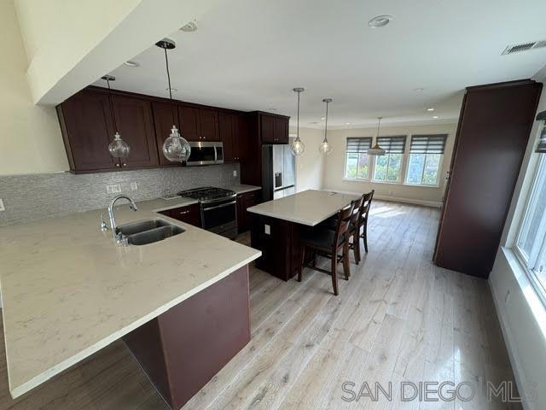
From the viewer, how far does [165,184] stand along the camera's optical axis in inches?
141

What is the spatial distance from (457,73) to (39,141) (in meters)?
4.27

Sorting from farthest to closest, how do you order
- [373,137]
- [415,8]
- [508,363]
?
[373,137], [508,363], [415,8]

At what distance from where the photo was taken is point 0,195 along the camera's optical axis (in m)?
2.19

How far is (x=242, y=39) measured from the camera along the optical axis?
4.77 feet

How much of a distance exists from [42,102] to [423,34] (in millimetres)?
3245

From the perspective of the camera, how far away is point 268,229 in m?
2.85

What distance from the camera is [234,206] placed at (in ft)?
12.8

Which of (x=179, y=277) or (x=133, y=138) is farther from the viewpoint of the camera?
(x=133, y=138)

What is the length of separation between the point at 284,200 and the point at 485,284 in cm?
277

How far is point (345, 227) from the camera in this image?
8.34 ft

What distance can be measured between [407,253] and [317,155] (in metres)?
5.14

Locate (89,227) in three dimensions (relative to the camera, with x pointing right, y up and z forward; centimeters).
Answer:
(-179, -22, 213)

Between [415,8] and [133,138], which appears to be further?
[133,138]

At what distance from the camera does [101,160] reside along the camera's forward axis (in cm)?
266

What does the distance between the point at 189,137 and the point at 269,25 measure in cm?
254

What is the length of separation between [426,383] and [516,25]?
2384 millimetres

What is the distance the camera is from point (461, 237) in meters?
2.89

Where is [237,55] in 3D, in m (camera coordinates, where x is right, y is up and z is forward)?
(-0.27, 1.15, 1.69)

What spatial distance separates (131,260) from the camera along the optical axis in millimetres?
1490

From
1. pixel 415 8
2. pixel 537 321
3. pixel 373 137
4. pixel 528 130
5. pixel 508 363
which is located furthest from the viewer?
pixel 373 137

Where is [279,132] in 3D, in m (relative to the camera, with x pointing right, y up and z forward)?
(0.14, 1.61, 4.90)

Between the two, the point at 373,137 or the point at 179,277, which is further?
the point at 373,137
